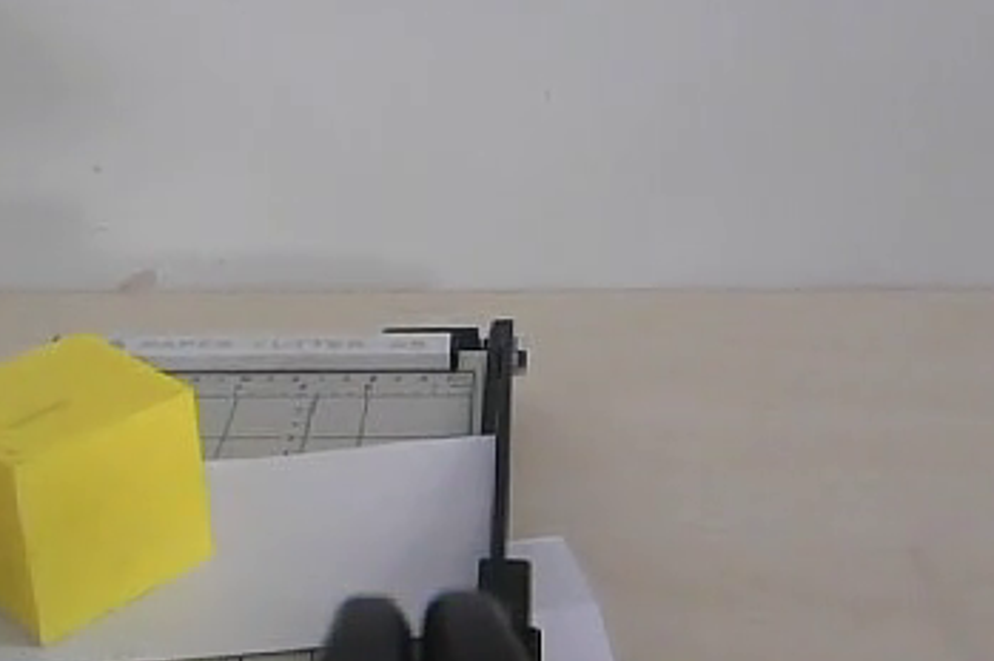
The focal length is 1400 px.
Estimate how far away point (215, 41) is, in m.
0.649
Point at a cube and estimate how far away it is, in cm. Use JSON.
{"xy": [64, 457], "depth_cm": 39.5}
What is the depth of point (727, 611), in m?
0.467
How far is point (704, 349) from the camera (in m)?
0.634
